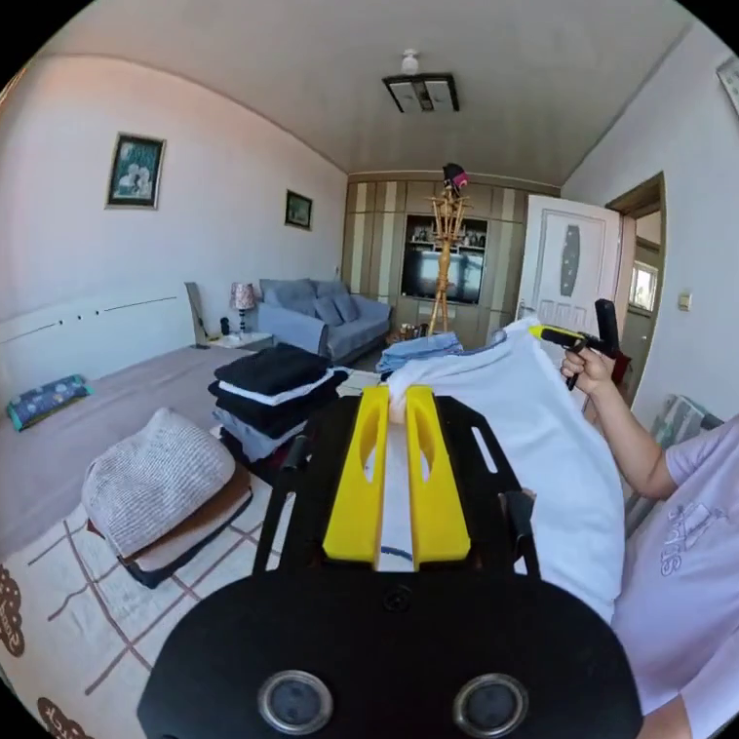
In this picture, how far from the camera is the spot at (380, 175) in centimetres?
450 cm
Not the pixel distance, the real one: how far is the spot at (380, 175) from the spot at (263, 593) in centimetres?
582 cm
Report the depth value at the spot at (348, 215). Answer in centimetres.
491 cm
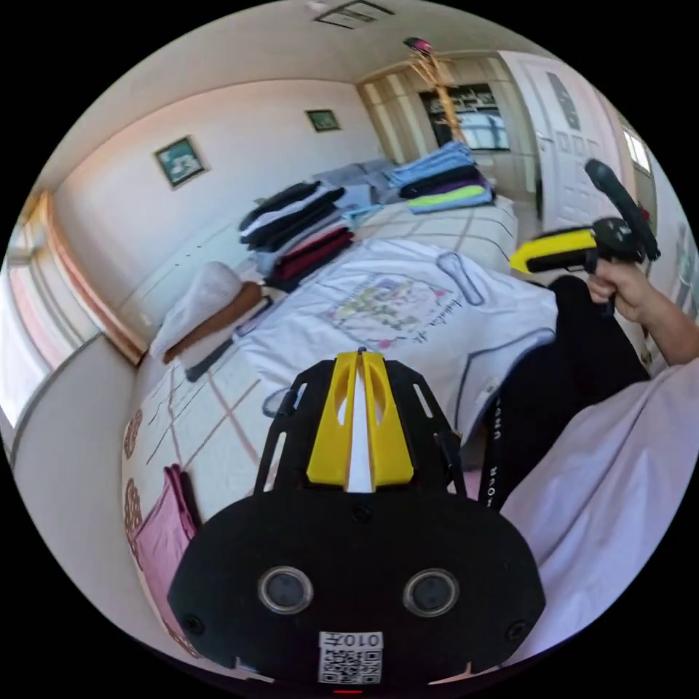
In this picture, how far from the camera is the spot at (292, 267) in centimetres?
79 cm
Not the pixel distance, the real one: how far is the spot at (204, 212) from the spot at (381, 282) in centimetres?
278 cm
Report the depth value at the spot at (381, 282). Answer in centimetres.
57 cm
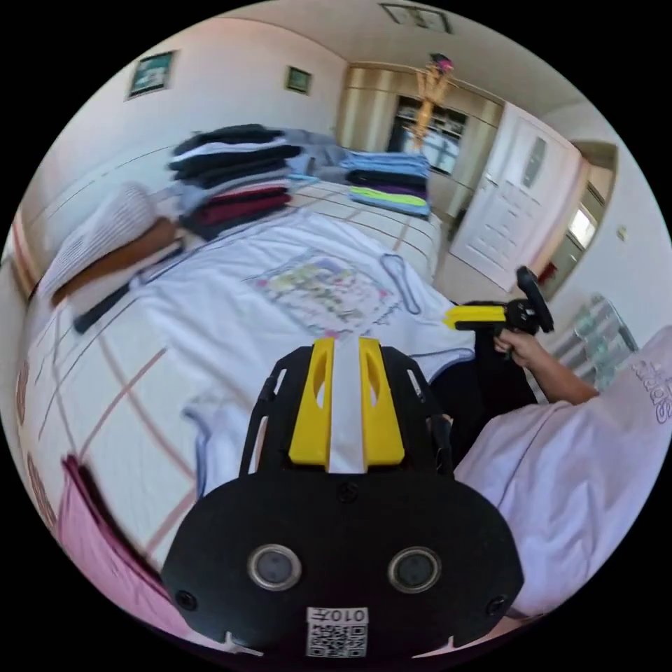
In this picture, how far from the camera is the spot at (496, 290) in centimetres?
232 cm
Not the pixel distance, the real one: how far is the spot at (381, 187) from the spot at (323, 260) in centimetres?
80 cm
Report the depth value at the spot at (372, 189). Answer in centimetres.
90 cm
